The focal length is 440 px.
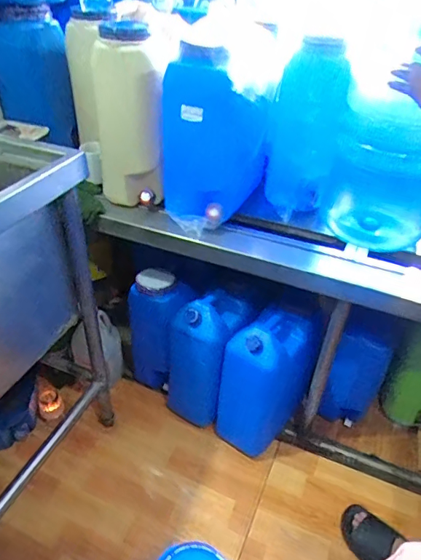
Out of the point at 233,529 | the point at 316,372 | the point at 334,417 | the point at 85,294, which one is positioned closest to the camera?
the point at 85,294

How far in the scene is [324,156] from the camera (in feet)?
3.573

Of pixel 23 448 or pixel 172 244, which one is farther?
pixel 23 448

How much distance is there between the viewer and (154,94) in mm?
1002

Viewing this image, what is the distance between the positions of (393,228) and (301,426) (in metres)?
0.699

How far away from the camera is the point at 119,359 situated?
157.3cm

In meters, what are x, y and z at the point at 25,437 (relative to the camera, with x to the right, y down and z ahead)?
(-0.593, 0.505, 1.420)

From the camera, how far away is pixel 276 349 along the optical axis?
1167 mm

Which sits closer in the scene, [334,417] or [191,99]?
[191,99]

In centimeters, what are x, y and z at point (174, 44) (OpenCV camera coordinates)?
(-7.7, -50.4, 95.0)

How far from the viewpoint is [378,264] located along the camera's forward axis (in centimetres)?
107.3

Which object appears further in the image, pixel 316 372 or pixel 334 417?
pixel 334 417

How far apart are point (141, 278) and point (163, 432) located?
52.5 cm

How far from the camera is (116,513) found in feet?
4.012

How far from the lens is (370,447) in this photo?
1.554 meters

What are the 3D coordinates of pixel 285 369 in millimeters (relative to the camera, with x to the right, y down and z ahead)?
(219, 262, 1305)

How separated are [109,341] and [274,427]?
62.0 cm

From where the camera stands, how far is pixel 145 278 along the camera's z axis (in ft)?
4.402

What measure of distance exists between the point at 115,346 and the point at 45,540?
0.603 metres

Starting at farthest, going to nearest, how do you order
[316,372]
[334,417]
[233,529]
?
1. [334,417]
2. [316,372]
3. [233,529]

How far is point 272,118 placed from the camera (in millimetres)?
1168

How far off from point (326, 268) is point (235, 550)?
0.783 metres

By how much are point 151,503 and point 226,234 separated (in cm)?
78.3
